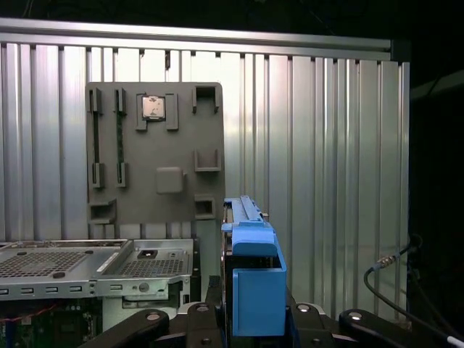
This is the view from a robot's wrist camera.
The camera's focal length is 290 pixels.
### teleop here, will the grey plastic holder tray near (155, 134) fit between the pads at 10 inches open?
Yes.

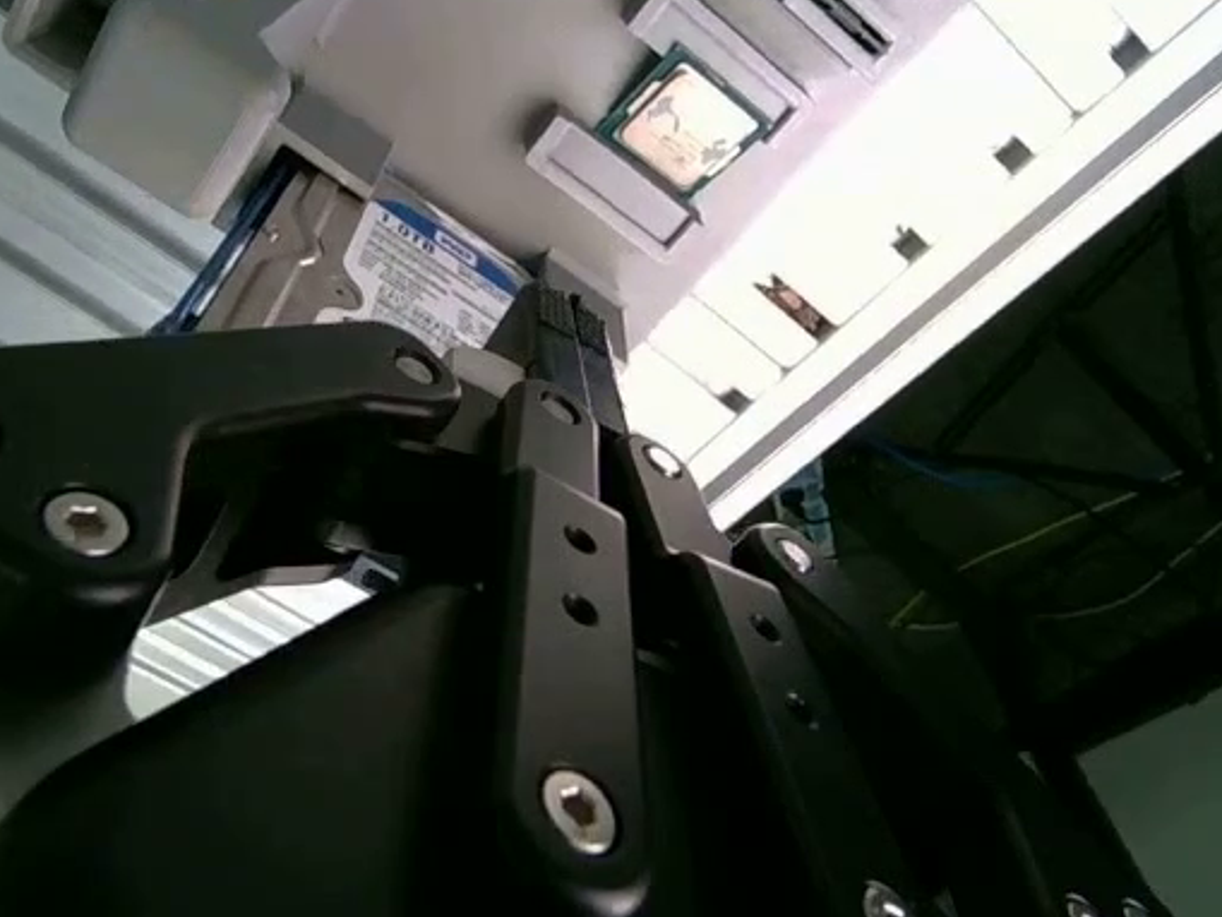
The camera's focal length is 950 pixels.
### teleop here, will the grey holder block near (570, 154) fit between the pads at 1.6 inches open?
Yes.

